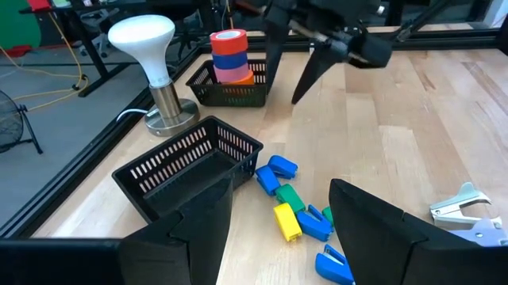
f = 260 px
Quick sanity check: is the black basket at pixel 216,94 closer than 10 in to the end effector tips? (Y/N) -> N.
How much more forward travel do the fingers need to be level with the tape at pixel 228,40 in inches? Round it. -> Around 14 in.
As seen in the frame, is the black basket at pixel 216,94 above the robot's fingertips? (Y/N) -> Y.
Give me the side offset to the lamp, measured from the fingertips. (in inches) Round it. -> Left by 7 in.
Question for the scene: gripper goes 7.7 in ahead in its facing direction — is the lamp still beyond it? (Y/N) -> Y.
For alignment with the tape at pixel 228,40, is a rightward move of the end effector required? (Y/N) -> N.
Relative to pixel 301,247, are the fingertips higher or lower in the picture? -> Higher.
